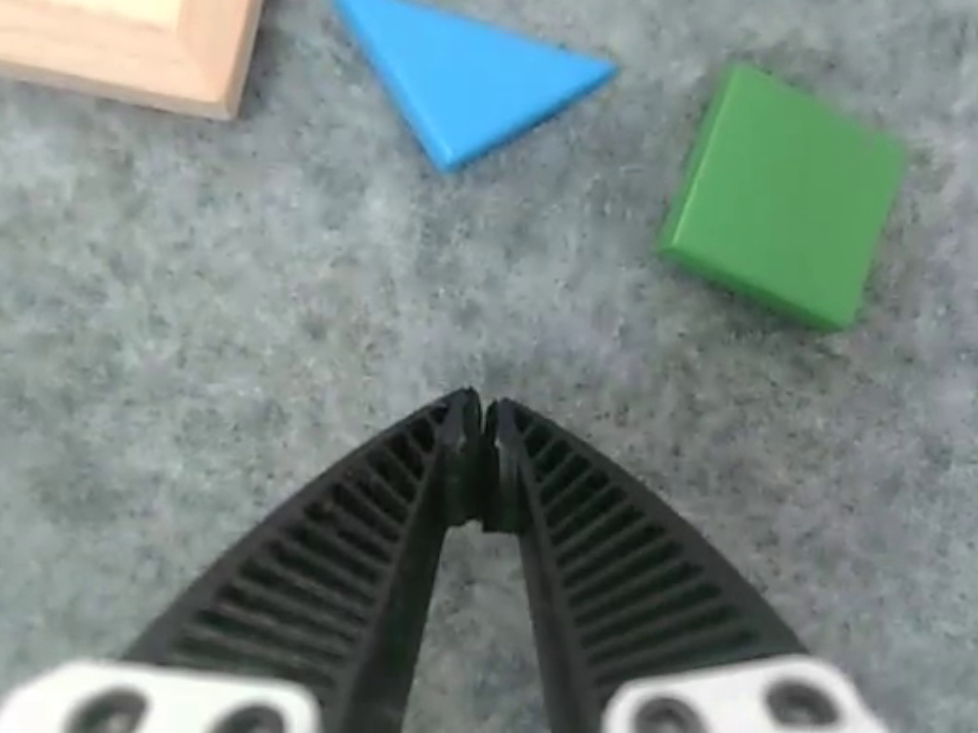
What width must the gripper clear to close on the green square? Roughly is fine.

Approx. 4 centimeters

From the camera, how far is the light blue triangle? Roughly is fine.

Approx. 14 centimeters

